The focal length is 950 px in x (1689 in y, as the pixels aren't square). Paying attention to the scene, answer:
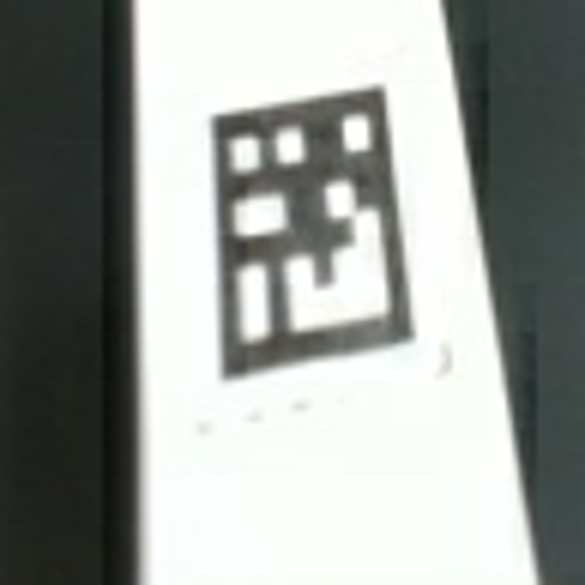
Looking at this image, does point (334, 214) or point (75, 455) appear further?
point (75, 455)

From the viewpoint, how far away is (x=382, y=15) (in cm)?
10.8

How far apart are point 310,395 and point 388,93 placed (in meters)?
0.024

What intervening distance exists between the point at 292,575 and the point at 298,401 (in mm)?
10

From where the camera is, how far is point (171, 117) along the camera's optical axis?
104 mm

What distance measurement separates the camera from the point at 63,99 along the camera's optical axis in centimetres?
15.2

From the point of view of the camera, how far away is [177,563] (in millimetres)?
86

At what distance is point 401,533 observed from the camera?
86 mm

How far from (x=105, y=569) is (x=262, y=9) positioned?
0.154 ft

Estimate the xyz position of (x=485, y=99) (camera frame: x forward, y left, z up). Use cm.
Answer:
(15.0, -3.1, 1.7)

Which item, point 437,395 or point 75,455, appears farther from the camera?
point 75,455

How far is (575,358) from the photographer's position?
134 millimetres

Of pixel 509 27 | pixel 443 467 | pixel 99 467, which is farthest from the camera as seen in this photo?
pixel 509 27

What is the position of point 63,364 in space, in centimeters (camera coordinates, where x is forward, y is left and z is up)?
(13.6, 3.2, -0.6)

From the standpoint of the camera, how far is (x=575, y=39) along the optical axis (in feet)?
0.504

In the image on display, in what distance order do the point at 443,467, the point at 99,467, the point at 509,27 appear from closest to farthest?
the point at 443,467 → the point at 99,467 → the point at 509,27

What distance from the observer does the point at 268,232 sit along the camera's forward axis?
0.322 ft

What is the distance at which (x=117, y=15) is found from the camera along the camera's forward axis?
0.519ft

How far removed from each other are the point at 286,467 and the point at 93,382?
5.4 centimetres

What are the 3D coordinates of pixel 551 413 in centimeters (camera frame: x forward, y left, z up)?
(13.1, -3.6, -1.0)

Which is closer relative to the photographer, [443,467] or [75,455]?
[443,467]

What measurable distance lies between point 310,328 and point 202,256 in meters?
0.012
